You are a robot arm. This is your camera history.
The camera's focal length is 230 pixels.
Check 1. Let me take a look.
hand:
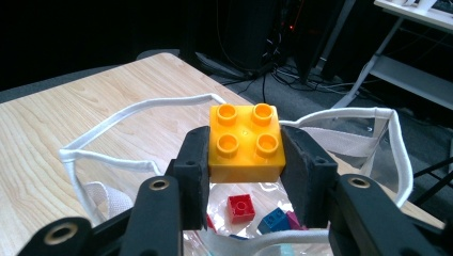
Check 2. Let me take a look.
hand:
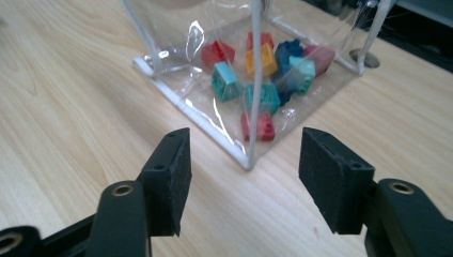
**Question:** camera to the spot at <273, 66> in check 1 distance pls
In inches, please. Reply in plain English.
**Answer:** The distance from the camera to the spot at <273, 66> in check 1 is 74.3in.

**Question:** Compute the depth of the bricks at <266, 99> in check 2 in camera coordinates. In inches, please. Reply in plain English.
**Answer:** The estimated depth of the bricks at <266, 99> in check 2 from the camera is 10.1in.

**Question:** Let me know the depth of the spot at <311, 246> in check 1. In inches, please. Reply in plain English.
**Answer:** The spot at <311, 246> in check 1 is at a depth of 12.2in.

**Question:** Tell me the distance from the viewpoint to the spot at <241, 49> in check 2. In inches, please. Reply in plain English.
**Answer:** The camera is separated from the spot at <241, 49> in check 2 by 13.3in.

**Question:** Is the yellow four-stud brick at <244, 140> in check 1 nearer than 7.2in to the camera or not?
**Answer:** Yes.

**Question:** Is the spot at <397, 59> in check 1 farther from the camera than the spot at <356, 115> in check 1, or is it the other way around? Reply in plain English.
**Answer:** Between the spot at <397, 59> in check 1 and the spot at <356, 115> in check 1, the more distant from the lens is the spot at <397, 59> in check 1.

